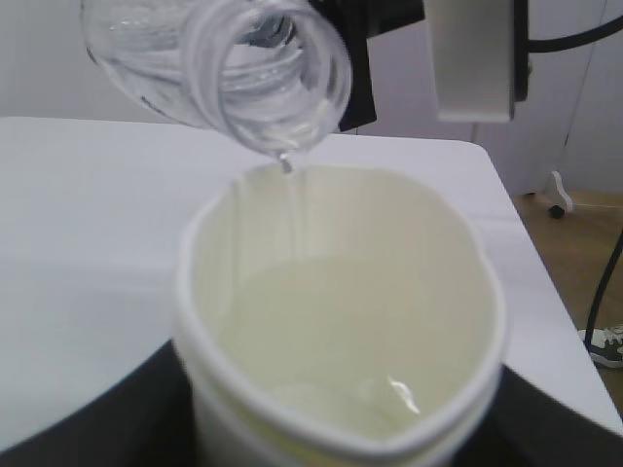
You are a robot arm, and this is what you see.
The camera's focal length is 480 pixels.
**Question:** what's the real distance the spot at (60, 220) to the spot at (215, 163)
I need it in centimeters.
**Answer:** 15.3 centimeters

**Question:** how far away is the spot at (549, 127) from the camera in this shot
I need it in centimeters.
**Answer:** 162.5 centimeters

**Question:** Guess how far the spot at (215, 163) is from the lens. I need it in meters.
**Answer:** 0.483 meters

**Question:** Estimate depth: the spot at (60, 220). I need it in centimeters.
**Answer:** 38.4 centimeters

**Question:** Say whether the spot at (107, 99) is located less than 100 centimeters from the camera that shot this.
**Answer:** yes

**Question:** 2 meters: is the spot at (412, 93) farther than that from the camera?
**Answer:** no

